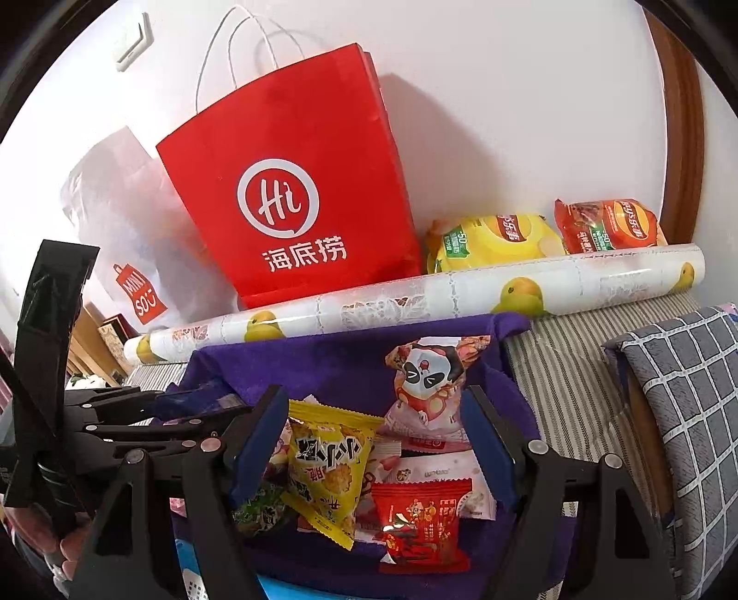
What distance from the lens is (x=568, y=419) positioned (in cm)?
17.3

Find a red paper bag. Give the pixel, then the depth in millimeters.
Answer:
[295,194], 235 millimeters

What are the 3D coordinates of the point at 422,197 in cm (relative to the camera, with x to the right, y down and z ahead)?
(6.1, -15.1, 34.4)

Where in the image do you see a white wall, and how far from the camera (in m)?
(508, 116), 0.257 m

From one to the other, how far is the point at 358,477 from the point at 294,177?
0.236 metres

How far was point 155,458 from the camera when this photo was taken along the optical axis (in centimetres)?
6.1

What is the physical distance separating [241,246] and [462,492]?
300mm

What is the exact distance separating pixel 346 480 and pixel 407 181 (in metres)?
0.329

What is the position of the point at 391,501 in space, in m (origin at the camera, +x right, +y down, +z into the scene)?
(0.009, 0.102, 0.130)

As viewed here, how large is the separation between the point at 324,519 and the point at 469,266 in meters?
0.261

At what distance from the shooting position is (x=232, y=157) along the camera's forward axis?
209mm

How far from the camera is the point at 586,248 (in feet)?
0.868

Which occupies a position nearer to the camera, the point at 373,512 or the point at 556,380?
the point at 373,512

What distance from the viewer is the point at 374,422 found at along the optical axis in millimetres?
183

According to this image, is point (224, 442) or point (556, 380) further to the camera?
point (556, 380)

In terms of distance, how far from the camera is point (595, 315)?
0.767ft

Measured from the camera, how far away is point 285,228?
0.262 m

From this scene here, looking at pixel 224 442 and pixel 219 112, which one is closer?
pixel 224 442

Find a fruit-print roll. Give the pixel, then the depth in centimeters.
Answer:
(461,291), 23.4 centimeters

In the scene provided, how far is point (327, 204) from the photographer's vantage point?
24.1cm
